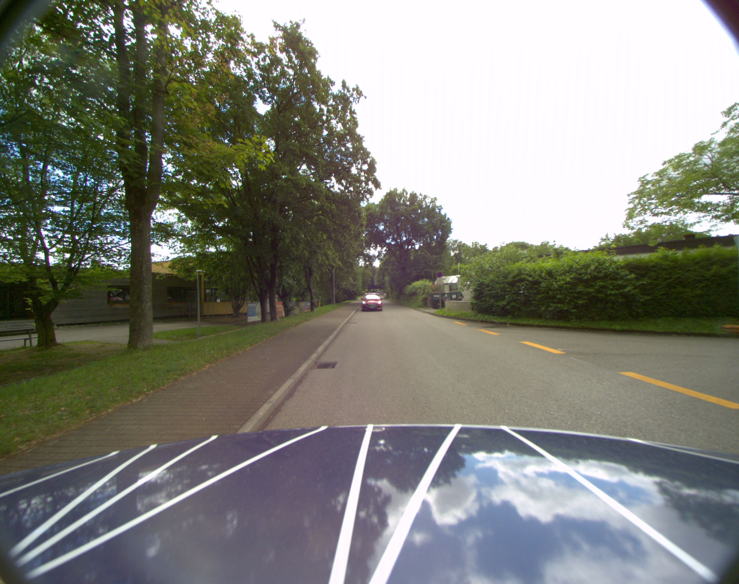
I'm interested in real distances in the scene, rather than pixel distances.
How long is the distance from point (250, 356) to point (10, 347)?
14242mm

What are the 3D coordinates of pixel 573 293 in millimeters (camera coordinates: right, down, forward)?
(7952, -53, 10183)

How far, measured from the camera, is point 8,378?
7.94m

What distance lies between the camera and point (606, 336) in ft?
29.0

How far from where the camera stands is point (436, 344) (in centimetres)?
835

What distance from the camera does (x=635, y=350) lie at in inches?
266

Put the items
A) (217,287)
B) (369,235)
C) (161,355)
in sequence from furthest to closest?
(369,235), (217,287), (161,355)

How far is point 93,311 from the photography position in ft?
60.6

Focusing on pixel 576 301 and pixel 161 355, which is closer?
pixel 161 355

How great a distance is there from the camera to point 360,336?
10409 mm

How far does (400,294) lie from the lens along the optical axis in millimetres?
44132

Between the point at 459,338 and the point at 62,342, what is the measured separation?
63.1 ft

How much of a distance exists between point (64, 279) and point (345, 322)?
1188 cm

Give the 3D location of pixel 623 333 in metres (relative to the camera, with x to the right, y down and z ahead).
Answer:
(8.80, 1.34, 9.05)

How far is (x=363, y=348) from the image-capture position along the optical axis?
26.1 feet

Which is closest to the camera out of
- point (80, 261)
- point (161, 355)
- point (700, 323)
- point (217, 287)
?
point (161, 355)

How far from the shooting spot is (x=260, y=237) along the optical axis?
1388 centimetres

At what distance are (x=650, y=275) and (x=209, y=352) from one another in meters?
14.7

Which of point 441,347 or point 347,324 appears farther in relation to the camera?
point 347,324

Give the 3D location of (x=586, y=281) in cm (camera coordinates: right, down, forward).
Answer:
(826, -53, 993)

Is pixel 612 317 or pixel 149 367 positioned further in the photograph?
pixel 612 317

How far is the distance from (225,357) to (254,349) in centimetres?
111

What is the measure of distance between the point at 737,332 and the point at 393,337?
10.3 m
